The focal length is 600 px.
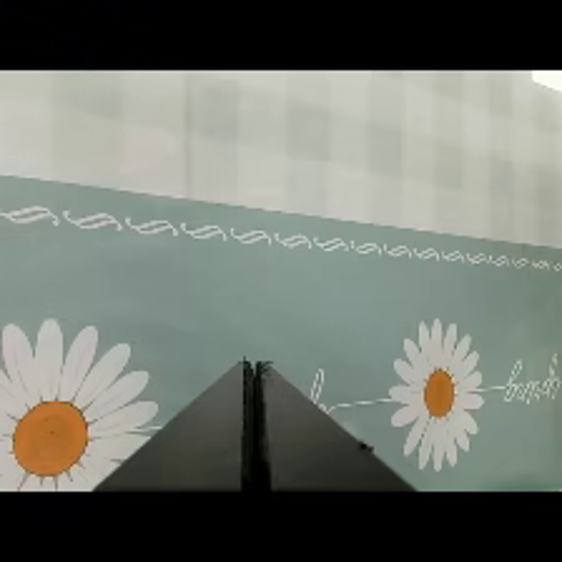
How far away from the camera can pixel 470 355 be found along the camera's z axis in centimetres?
51.0

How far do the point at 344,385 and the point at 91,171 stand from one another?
223 mm

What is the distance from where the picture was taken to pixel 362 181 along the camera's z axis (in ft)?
1.45

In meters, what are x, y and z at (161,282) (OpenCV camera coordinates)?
(-0.057, -0.005, 0.345)

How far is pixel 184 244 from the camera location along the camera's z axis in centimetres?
35.4

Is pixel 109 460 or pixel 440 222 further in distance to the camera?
pixel 440 222

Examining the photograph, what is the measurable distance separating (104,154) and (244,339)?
0.14 metres

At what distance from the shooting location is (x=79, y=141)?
1.045ft

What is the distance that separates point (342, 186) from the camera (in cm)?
42.9

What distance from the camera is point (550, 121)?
0.59m

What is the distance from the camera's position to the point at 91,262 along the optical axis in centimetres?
32.1

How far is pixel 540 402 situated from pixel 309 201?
12.91 inches

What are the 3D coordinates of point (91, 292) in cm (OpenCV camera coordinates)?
(-9.0, 0.1, 32.0)

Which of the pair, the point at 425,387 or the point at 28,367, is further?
the point at 425,387

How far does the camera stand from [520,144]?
0.56 meters

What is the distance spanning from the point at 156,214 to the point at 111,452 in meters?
0.13

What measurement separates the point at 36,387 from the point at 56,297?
0.152 ft

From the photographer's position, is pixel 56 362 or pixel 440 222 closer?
pixel 56 362

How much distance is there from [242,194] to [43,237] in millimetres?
126

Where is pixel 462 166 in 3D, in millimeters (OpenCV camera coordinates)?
(170, -105, 510)

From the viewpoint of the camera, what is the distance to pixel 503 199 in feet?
1.78
